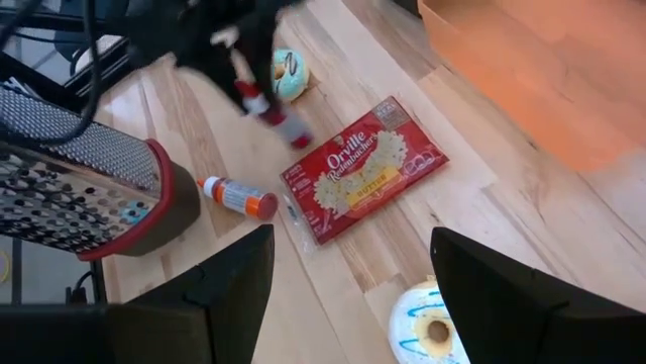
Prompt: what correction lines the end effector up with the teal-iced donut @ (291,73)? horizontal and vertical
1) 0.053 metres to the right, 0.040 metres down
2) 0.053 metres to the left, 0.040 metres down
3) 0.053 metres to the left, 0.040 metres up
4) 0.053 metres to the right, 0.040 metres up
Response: 3

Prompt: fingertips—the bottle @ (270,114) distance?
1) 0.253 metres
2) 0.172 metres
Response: 1

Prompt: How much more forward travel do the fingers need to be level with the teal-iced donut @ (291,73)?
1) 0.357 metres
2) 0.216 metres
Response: 1

